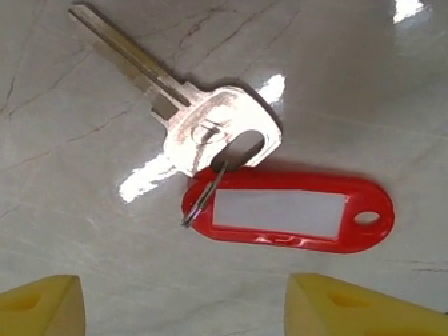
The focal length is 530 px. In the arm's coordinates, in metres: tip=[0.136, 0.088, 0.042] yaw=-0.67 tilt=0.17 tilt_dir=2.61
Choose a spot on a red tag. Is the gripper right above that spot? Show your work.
Red tag: at (294, 214)
Where the gripper would land: (203, 191)
Error right in the picture ≈ 0.020 m
Error up in the picture ≈ -0.004 m
Picture right, in the arm's axes = (cos(yaw), sin(yaw)) = (cos(-0.67), sin(-0.67)) = (0.784, -0.621)
Picture up, in the arm's axes = (-sin(yaw), cos(yaw)) = (0.621, 0.784)
Move = error right × picture right + error up × picture up = 0.020 × (0.784, -0.621) + (-0.004) × (0.621, 0.784) = (0.013, -0.016) m
New position = tip + move = (0.136, 0.088) + (0.013, -0.016) = (0.149, 0.072) m
Distance to move = √(0.013² + (-0.016)²) = 0.021 m
Lined up (within 0.02 m)? 0.021 ≥ 0.02, so no
